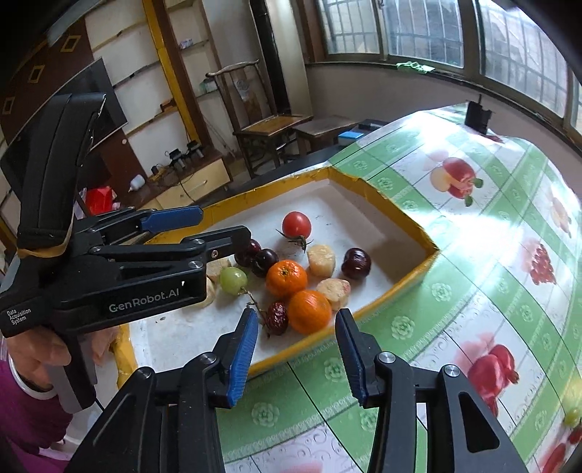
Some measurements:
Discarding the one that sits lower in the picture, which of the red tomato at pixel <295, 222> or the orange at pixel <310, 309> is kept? The red tomato
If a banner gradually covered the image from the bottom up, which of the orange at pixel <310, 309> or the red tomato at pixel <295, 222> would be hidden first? The orange
